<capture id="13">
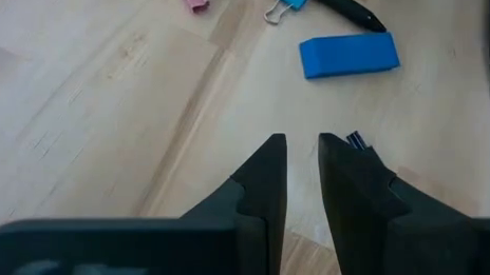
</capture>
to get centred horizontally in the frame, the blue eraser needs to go left.
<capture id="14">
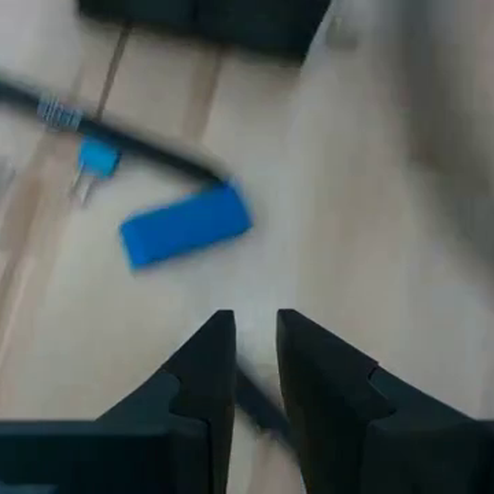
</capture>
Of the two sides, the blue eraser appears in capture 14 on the left.
